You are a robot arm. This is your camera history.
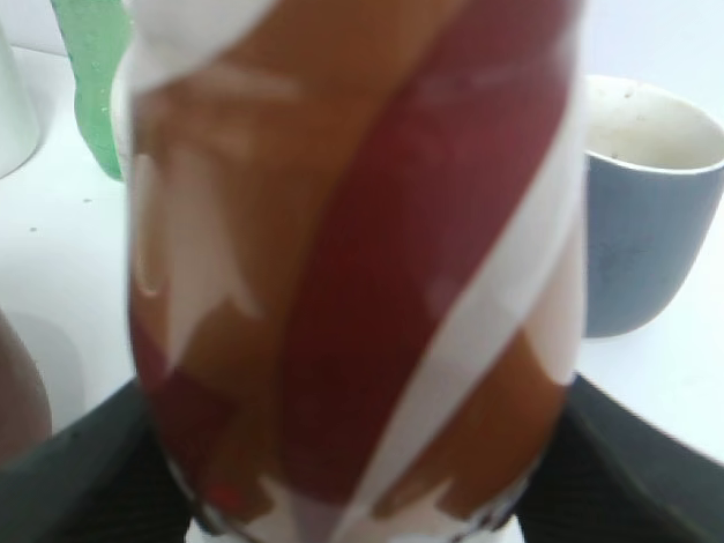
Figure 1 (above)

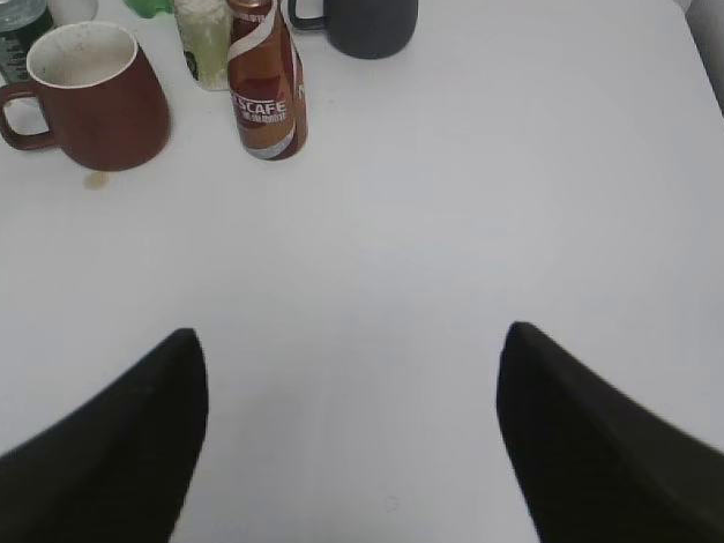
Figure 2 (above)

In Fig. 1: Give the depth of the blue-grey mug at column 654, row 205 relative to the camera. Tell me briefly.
Looks like 19.1 cm.
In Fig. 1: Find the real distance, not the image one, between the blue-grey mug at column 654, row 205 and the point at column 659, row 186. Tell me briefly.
They're about 0.7 cm apart.
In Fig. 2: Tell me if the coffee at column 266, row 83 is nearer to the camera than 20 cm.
nope
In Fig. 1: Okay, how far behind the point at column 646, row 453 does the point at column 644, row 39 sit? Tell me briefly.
22.5 cm farther.
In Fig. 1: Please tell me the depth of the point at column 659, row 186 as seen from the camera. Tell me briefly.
The point at column 659, row 186 sits about 18.7 cm away.
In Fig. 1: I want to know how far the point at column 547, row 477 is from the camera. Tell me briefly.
I'd say 9.1 cm.
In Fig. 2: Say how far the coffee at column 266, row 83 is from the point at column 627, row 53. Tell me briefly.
Around 35.8 cm, point to point.
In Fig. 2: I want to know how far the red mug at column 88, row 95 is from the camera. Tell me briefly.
38.8 cm.
